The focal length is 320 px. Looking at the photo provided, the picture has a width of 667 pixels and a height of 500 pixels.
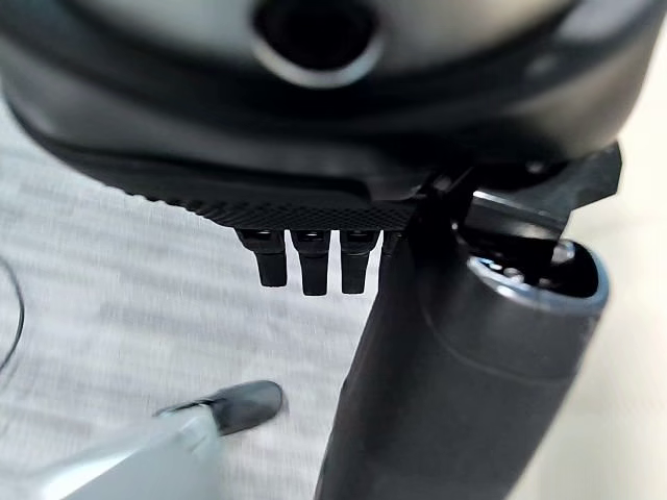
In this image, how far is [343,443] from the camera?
0.08 meters

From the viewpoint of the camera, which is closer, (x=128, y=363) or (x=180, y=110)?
(x=180, y=110)

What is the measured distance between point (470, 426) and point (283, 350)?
56.1 centimetres

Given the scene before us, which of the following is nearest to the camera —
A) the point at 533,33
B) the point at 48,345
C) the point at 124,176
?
the point at 533,33

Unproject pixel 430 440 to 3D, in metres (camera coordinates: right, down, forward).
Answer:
(0.016, 0.034, 0.061)

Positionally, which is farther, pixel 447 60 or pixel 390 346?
pixel 390 346

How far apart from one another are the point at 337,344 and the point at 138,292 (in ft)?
1.23

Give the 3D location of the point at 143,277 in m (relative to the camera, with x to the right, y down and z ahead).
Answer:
(-0.378, 0.028, 0.583)

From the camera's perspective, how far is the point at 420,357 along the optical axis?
0.193ft

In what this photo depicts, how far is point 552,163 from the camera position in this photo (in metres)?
0.06

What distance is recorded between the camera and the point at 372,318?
0.07 metres

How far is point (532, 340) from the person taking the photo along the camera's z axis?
0.05m

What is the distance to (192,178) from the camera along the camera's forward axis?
6.1cm

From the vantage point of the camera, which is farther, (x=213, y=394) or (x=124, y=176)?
(x=213, y=394)

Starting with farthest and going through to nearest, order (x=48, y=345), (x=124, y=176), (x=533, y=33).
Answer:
1. (x=48, y=345)
2. (x=124, y=176)
3. (x=533, y=33)

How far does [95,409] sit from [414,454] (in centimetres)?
65.0

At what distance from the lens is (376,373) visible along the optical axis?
0.222ft

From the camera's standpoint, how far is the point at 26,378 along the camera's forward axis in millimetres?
510

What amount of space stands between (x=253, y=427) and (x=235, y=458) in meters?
0.05

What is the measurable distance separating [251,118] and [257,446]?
0.60m

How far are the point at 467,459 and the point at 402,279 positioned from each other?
1.43 inches

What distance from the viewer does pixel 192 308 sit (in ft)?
1.90

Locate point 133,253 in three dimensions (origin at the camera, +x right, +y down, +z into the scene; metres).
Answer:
(-0.402, -0.016, 0.593)
